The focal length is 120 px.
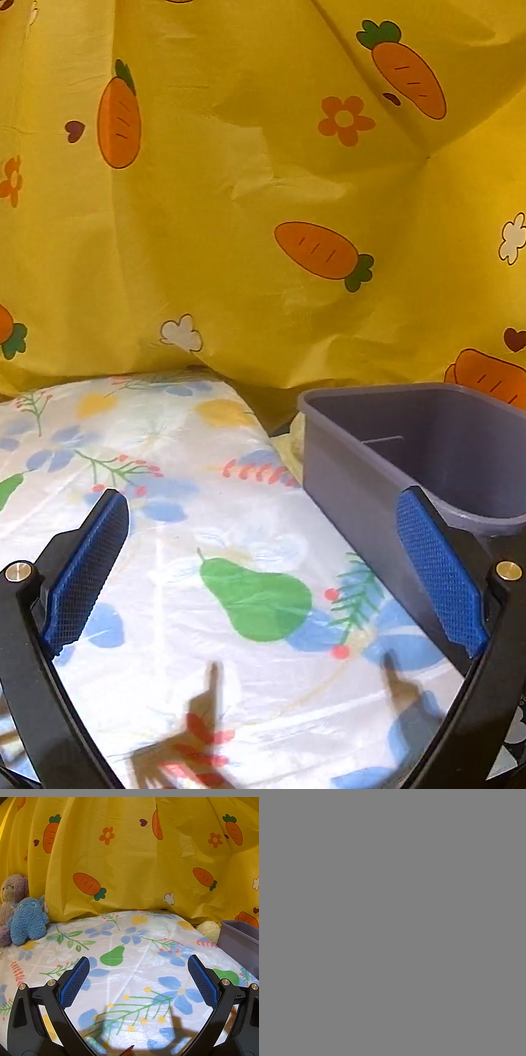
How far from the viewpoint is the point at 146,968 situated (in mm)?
263

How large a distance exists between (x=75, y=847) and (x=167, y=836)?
1.297 ft

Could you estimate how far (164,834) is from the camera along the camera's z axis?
0.40 m

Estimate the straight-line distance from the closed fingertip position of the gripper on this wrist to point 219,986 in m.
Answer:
0.09

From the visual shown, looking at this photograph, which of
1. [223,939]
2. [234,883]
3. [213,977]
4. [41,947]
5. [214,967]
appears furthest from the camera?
[234,883]

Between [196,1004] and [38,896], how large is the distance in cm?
65.7

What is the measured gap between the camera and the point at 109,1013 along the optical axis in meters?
0.16

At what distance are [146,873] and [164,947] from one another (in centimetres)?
27.0

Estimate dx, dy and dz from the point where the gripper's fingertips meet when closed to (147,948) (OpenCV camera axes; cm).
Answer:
(4.0, 2.9, 20.1)

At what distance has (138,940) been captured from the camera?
370 mm

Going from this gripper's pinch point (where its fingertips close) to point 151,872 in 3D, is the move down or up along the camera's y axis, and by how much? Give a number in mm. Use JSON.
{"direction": "up", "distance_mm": 228}

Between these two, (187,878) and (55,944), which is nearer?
(55,944)

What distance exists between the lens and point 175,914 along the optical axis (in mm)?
525

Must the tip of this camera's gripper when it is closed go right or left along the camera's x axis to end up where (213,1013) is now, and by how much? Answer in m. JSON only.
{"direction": "right", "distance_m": 0.034}

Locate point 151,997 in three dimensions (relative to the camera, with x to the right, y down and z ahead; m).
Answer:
(0.037, 0.130, 0.192)

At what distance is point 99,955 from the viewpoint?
1.009 feet

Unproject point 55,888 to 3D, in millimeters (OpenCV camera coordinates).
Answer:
(-275, -137, 369)

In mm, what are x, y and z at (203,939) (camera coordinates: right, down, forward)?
(244, 46, 350)

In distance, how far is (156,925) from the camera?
1.398 ft

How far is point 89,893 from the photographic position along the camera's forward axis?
503 mm

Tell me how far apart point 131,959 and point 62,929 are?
306 mm

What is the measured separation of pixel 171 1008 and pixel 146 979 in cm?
8.2

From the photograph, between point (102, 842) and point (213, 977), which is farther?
point (102, 842)

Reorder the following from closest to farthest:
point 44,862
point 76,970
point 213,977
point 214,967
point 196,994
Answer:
point 213,977 < point 76,970 < point 196,994 < point 214,967 < point 44,862

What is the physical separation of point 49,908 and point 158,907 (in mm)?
463

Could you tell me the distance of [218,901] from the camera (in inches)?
21.16

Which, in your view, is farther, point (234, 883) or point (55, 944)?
point (234, 883)
